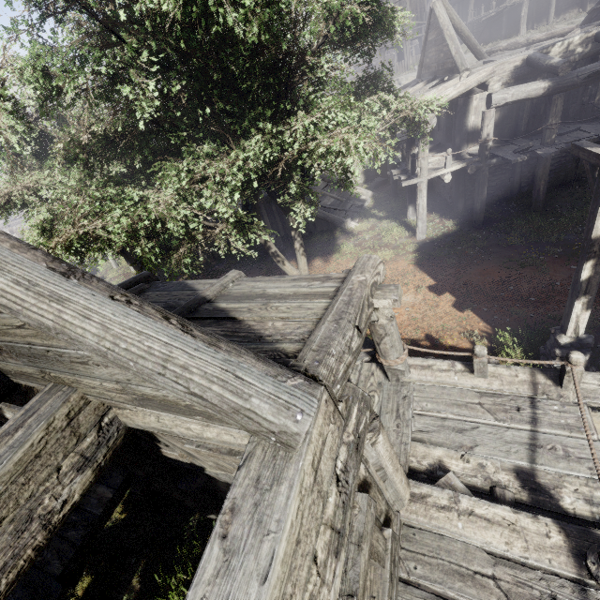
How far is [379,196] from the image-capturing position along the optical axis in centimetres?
2073

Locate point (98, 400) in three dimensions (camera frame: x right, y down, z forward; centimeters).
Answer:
(-194, 97, 289)

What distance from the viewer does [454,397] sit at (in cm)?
498

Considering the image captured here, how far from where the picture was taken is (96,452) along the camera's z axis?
2916 mm

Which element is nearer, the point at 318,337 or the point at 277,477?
the point at 277,477

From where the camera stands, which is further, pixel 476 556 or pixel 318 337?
pixel 476 556

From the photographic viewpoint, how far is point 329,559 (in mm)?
1698

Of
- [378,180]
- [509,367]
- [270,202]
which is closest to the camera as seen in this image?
[509,367]

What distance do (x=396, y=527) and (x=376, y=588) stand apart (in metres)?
0.98

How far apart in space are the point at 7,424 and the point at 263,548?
2.85 m

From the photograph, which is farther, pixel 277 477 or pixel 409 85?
pixel 409 85

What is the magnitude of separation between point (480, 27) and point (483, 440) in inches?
1686

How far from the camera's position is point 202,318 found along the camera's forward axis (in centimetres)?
369

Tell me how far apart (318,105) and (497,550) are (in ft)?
28.9

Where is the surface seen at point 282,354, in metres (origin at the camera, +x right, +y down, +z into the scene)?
(-0.15, 0.47, 2.59)

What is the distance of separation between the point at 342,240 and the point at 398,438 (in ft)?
45.0

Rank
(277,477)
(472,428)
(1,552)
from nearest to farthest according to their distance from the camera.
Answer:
(277,477) → (1,552) → (472,428)

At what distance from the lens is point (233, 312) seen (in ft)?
11.8

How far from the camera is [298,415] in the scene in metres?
1.67

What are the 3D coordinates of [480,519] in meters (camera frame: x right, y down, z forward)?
(2.15, 2.61, 3.57)

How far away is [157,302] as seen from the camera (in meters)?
4.67

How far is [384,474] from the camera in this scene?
3.00 metres

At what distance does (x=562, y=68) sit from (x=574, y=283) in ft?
32.3
